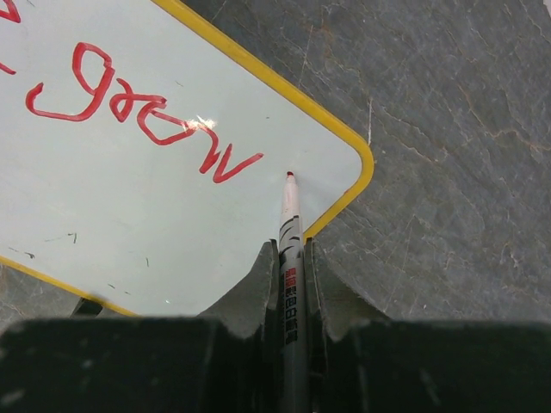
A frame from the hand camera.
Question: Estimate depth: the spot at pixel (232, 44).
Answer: About 15.1 cm.

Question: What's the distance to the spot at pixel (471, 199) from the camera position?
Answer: Maybe 40.9 cm.

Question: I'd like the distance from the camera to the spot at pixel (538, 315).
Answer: 45.4 cm or so.

